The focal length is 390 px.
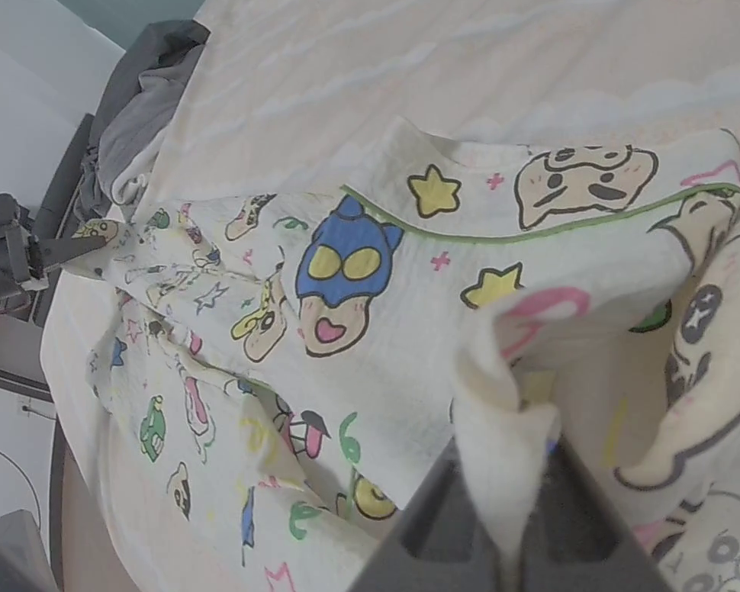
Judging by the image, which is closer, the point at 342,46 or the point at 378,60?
the point at 378,60

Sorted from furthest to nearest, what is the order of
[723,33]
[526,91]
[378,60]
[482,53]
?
[378,60], [482,53], [526,91], [723,33]

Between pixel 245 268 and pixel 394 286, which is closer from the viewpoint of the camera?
pixel 394 286

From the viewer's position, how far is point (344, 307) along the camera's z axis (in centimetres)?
16.4

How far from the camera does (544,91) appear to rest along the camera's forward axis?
5.60 inches

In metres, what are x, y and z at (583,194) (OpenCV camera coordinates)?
(0.074, -0.034, 0.122)

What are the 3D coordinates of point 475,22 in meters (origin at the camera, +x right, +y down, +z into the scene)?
(0.053, -0.156, 0.187)

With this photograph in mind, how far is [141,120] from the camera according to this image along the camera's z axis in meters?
0.551

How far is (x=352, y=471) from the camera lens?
0.555 feet

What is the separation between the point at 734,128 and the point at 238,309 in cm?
25.3

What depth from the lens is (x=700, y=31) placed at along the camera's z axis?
0.308 ft

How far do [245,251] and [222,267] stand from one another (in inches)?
1.29

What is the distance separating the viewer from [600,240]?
0.365ft

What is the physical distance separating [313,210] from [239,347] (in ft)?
0.286

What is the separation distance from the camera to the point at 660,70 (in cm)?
10.6

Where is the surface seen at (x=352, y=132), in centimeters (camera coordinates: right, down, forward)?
(-1.4, -9.8, 23.2)

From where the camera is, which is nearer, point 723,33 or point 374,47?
point 723,33

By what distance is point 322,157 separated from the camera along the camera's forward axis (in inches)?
9.78

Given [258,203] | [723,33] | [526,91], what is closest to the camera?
[723,33]

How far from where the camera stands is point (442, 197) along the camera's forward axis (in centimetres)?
16.4

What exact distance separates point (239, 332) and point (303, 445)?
70 millimetres

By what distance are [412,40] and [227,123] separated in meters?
0.245

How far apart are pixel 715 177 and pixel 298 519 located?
0.603 ft
